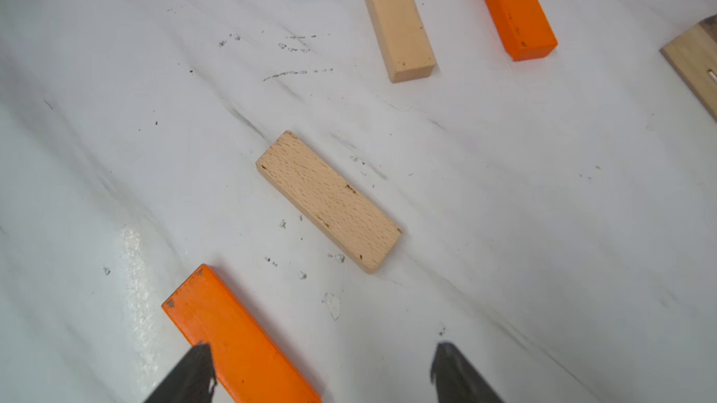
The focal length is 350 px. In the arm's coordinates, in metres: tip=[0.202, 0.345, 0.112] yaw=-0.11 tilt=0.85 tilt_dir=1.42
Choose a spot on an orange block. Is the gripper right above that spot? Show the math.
Orange block: pixel (272, 392)
Spot straight below the gripper: (312, 344)
Offset right in the image ≈ -0.020 m
Offset up in the image ≈ -0.019 m
Image right, in the arm's axes = (cos(yaw), sin(yaw)) = (cos(-0.11), sin(-0.11)) = (0.994, -0.110)
Image up, in the arm's axes = (-sin(yaw), cos(yaw)) = (0.110, 0.994)
Move = offset right × image right + offset up × image up = -0.020 × (0.994, -0.110) + (-0.019) × (0.110, 0.994) = (-0.022, -0.017) m
Goal = tip + move = (0.202, 0.345) + (-0.022, -0.017) = (0.180, 0.328) m
Length of the move = √((-0.022)² + (-0.017)²) = 0.028 m
Lined up (within 0.02 m)? 0.028 ≥ 0.02, so no
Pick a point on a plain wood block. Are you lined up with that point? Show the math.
Plain wood block: pixel (296, 170)
Spot straight below the gripper: (312, 344)
Offset right in the image ≈ -0.013 m
Offset up in the image ≈ 0.087 m
Image right, in the arm's axes = (cos(yaw), sin(yaw)) = (cos(-0.11), sin(-0.11)) = (0.994, -0.110)
Image up, in the arm's axes = (-sin(yaw), cos(yaw)) = (0.110, 0.994)
Move = offset right × image right + offset up × image up = -0.013 × (0.994, -0.110) + 0.087 × (0.110, 0.994) = (-0.003, 0.088) m
Goal = tip + move = (0.202, 0.345) + (-0.003, 0.088) = (0.199, 0.433) m
Length of the move = √((-0.003)² + 0.088²) = 0.088 m
Lined up (within 0.02 m)? 0.088 ≥ 0.02, so no
